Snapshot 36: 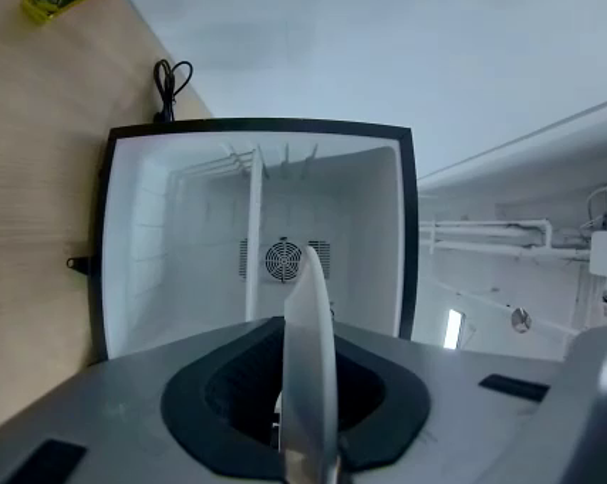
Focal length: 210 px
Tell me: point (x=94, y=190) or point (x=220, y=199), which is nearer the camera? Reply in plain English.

The closer one is point (x=94, y=190).

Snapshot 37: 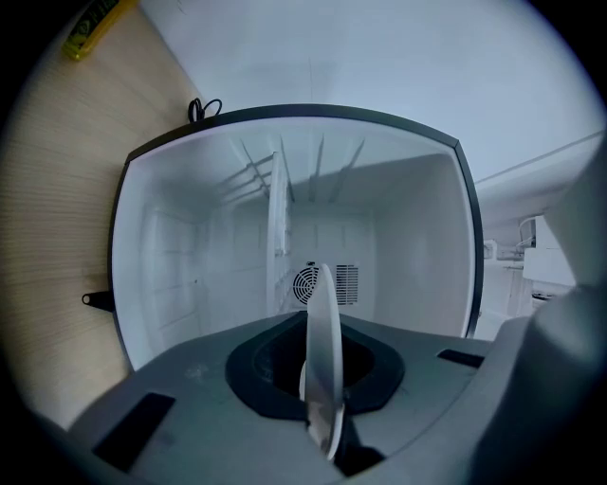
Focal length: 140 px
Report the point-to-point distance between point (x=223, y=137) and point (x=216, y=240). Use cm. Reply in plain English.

22.3 centimetres or so.

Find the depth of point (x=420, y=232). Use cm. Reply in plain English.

Somewhere near 15.6 centimetres.

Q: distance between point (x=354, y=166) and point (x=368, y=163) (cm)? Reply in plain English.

About 1.6 centimetres.

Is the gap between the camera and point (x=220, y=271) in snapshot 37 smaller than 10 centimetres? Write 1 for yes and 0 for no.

0

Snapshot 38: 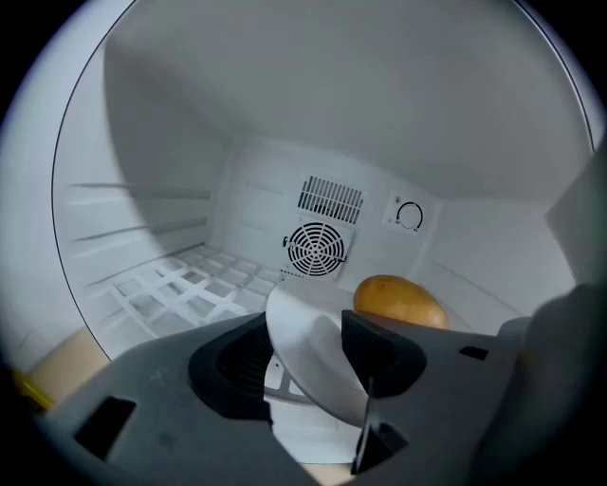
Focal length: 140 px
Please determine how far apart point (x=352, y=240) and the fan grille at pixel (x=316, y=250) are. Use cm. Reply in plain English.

About 4.9 centimetres apart.

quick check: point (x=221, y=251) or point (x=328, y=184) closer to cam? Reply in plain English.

It's point (x=328, y=184).

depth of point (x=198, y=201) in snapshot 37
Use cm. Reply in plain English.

That's 22.6 centimetres.

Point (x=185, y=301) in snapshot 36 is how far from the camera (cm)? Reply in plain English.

The camera is 41.6 centimetres from point (x=185, y=301) in snapshot 36.

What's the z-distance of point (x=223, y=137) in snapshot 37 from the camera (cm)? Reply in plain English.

Roughly 10.9 centimetres from the viewpoint.

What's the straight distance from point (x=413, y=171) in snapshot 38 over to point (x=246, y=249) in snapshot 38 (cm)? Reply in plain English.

It's about 25.0 centimetres.

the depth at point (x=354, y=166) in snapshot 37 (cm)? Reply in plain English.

Around 15.4 centimetres.

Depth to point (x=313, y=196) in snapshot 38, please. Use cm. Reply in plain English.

It's roughly 17.6 centimetres from the lens.

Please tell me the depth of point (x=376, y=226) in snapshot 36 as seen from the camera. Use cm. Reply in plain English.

Its depth is about 31.6 centimetres.

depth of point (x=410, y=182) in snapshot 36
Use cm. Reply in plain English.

It's 25.8 centimetres away.

